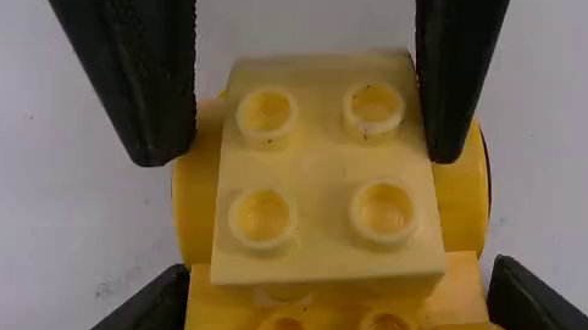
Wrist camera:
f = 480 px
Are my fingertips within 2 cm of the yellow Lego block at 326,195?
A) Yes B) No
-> B
